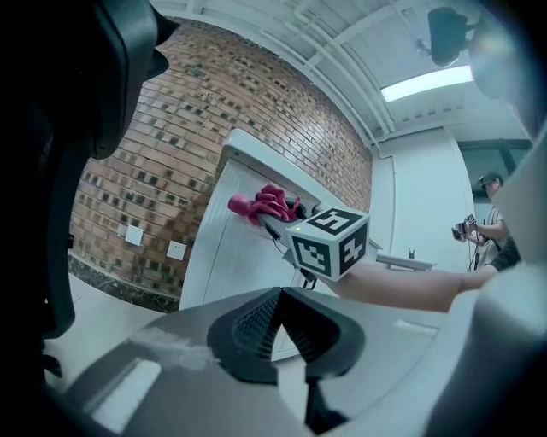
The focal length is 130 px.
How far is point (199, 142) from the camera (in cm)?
60.2
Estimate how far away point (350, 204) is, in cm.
135.4
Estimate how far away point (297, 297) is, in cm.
8.5
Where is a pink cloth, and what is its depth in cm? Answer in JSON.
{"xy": [268, 201], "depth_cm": 23.9}
